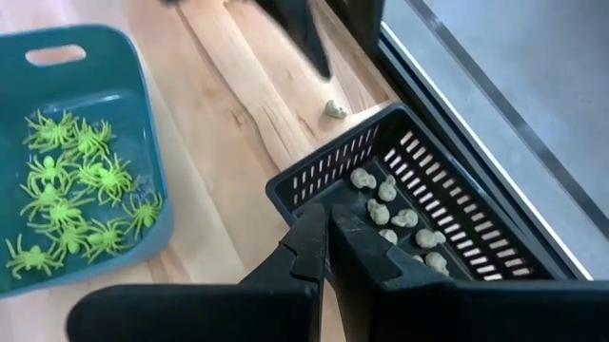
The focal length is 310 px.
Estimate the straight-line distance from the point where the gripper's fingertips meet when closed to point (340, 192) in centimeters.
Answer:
12.5

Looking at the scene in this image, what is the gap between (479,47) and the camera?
1379 millimetres

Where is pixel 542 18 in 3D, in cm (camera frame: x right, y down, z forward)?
(118.9, -74.2, 151.4)

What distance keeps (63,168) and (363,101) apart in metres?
0.23

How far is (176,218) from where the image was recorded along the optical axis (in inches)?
8.42

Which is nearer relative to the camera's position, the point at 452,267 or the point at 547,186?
the point at 452,267

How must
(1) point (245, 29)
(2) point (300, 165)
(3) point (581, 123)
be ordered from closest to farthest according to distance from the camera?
1. (2) point (300, 165)
2. (1) point (245, 29)
3. (3) point (581, 123)

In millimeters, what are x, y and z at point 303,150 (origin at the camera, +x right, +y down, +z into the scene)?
(0, -14, 247)

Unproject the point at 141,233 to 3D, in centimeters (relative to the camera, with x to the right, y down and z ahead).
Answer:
(-10.6, 4.3, 20.2)

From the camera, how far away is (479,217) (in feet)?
0.65

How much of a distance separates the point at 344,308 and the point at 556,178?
4.726ft

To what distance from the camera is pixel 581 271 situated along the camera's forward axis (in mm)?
222

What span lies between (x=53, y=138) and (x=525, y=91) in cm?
158.8

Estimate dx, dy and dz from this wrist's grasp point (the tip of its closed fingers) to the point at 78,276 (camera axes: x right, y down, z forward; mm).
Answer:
(-114, 32, 33)

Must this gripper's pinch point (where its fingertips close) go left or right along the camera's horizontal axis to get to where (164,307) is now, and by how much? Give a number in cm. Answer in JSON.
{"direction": "left", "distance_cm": 2.7}

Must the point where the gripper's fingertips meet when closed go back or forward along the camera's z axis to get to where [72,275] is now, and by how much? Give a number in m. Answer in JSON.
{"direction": "forward", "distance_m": 0.031}

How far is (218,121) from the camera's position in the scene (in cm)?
24.8

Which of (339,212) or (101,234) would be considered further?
(101,234)

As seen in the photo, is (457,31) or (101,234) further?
(457,31)

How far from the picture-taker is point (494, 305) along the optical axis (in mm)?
36

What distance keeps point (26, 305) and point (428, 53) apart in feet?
4.78

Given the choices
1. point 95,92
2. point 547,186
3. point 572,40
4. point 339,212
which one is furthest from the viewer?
point 572,40

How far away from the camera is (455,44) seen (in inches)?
53.79

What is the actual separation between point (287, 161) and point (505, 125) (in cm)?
128.8

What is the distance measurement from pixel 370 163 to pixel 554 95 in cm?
151.8

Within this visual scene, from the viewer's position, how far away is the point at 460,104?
123.0 centimetres

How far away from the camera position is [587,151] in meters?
1.22
